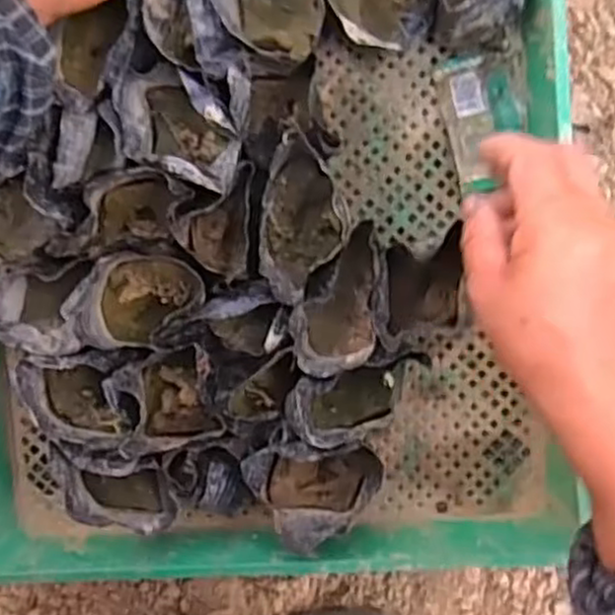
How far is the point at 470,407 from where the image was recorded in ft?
1.692

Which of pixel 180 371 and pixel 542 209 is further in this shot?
pixel 180 371

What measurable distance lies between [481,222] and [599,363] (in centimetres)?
9.8

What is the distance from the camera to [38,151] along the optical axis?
1.602ft

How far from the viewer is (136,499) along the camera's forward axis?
0.496m

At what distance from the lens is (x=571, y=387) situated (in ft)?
1.108

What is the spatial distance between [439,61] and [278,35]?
112 mm

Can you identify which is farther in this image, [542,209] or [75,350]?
[75,350]

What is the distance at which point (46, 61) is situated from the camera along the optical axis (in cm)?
35.9

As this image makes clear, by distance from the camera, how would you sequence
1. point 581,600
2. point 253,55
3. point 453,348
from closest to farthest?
point 581,600
point 253,55
point 453,348

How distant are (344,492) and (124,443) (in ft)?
0.489

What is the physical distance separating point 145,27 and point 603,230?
0.975ft

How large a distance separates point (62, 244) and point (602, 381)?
33.4 cm

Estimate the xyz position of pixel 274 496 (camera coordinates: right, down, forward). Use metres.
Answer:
(-0.022, 0.129, 0.496)

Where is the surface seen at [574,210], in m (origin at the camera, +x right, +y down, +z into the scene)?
(0.126, -0.046, 0.353)

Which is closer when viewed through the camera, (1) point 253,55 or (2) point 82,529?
(1) point 253,55

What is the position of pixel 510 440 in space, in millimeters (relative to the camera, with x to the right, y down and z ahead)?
(141, 93, 512)

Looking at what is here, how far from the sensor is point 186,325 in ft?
1.542

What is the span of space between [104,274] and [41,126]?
0.109m

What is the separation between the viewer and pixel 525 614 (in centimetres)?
57.6

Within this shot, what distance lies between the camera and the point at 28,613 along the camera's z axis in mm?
597

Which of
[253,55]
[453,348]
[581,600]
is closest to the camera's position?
[581,600]

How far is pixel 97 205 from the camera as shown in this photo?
19.37 inches
